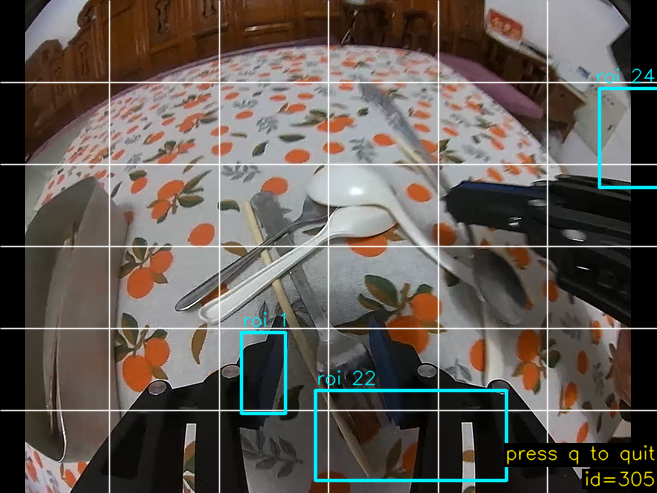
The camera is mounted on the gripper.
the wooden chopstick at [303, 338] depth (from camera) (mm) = 134
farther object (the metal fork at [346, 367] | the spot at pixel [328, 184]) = spot at pixel [328, 184]
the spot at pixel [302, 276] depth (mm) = 154
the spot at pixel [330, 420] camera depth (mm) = 110
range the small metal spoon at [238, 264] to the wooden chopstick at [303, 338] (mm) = 63
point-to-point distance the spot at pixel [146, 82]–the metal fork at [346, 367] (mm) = 1251
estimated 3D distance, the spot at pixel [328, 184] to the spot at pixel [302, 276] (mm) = 66
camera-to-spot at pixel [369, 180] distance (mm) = 171
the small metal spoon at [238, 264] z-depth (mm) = 157
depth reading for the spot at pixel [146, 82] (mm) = 707
